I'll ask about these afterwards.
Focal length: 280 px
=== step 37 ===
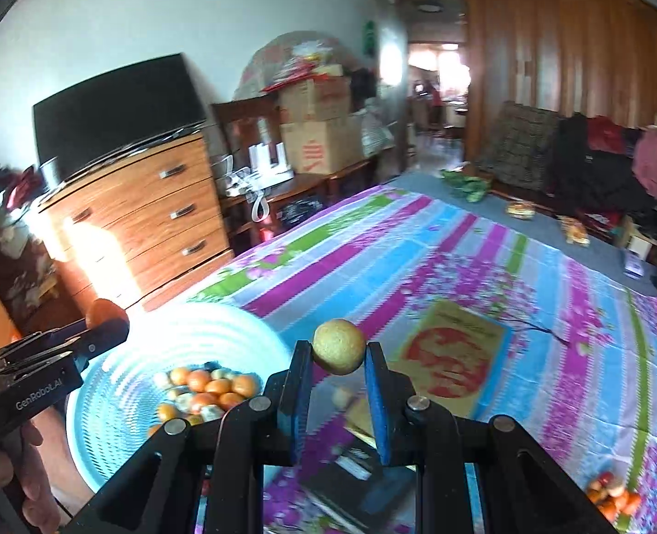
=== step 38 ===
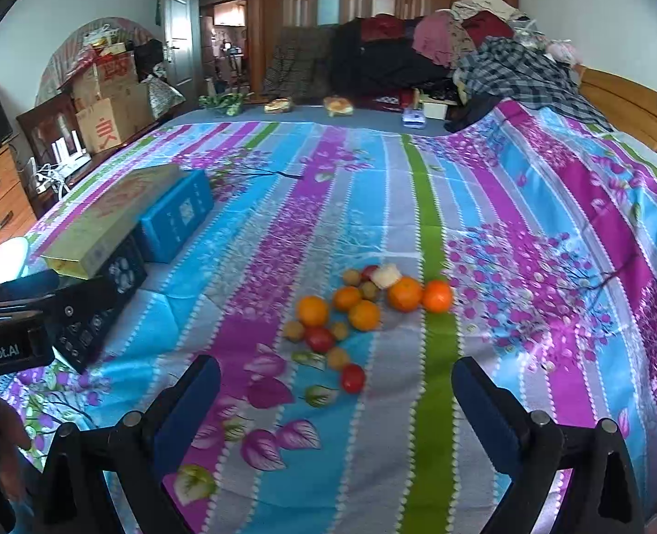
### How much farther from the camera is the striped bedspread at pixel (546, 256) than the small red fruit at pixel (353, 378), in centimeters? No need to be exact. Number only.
17

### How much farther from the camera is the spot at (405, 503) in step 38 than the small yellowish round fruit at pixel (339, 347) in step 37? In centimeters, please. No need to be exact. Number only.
6

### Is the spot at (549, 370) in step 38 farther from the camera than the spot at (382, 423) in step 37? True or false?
true

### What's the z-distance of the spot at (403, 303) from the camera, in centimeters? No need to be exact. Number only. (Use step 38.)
33

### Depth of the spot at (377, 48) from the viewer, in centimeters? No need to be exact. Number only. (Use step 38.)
114

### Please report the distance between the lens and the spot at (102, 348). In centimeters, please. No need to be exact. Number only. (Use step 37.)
13

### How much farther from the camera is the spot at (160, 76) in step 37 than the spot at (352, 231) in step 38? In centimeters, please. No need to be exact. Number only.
51

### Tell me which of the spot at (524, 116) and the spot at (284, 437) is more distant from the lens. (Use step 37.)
spot at (524, 116)

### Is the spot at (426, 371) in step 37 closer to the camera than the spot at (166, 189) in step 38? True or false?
true

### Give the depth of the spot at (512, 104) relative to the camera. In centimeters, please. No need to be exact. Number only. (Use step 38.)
66

